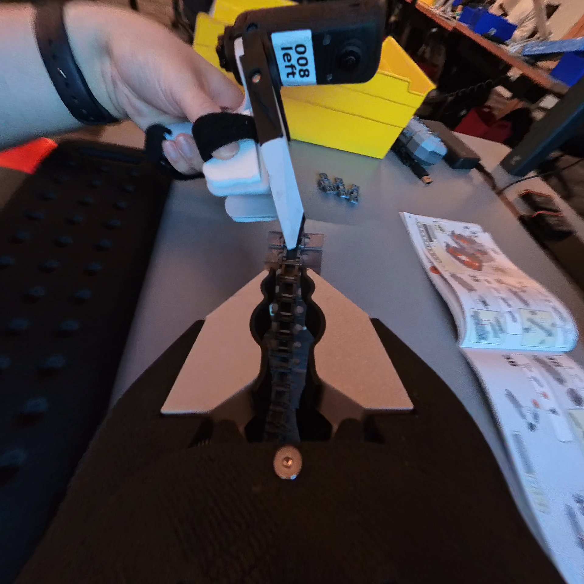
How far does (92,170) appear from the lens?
0.21 metres

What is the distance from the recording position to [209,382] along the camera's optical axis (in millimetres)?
71

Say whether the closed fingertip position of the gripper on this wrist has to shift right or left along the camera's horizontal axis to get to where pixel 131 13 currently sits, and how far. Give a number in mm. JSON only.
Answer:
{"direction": "left", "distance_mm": 103}

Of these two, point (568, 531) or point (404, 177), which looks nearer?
point (568, 531)

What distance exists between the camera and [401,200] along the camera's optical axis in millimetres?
339

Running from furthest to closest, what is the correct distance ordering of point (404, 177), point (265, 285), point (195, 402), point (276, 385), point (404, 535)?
point (404, 177), point (276, 385), point (265, 285), point (195, 402), point (404, 535)

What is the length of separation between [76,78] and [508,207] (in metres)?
0.56

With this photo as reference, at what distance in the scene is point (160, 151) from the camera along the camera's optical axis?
193mm

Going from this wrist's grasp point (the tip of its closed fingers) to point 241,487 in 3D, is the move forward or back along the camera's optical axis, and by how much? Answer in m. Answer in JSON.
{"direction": "back", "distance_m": 0.107}

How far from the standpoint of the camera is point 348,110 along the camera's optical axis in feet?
1.07

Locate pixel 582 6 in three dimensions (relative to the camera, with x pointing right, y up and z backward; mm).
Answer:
(2803, 2750, -2361)

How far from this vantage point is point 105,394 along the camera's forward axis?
0.465 ft

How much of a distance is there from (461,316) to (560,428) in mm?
108

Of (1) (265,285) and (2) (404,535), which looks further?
(1) (265,285)

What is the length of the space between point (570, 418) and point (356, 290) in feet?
0.66

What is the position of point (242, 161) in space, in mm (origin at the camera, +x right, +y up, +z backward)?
(-32, 84, -158)

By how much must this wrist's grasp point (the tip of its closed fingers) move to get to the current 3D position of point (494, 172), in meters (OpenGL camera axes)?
(0.391, 0.217, -0.319)

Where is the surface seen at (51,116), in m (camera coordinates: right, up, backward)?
(-0.179, 0.131, -0.182)

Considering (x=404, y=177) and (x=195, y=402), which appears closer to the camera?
(x=195, y=402)

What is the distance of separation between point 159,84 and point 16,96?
0.10 meters

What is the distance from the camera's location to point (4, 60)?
156 mm

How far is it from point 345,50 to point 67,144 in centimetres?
24.8

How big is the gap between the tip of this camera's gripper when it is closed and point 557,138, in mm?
598

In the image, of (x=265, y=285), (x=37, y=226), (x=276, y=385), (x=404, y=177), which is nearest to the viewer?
(x=265, y=285)

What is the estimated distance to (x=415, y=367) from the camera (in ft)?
0.25

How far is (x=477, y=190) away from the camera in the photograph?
41.2 cm

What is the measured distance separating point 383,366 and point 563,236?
0.53 meters
